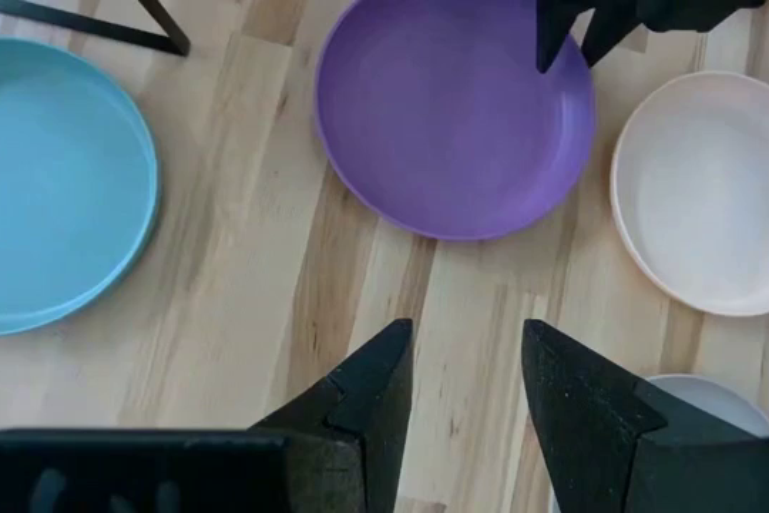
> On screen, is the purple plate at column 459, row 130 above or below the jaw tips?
Above
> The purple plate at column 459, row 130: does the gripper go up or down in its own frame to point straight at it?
Up
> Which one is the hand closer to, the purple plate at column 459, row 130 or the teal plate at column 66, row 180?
The purple plate
